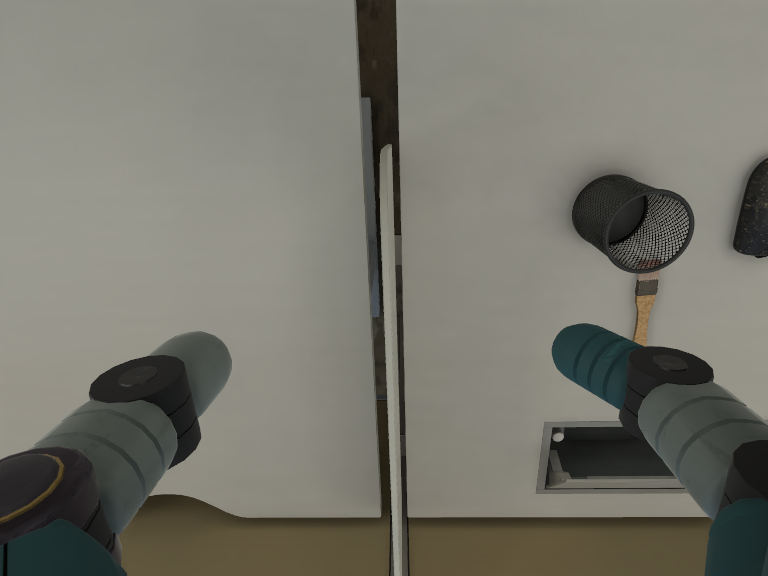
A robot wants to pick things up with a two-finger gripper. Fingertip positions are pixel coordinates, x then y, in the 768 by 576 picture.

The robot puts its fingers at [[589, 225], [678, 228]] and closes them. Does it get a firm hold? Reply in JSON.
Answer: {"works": true}

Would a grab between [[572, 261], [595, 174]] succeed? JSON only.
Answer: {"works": false, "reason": "slips"}

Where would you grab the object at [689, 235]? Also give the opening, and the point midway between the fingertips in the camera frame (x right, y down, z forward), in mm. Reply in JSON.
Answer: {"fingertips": [[602, 268], [618, 246]], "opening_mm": 27, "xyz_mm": [235, -32, 482]}

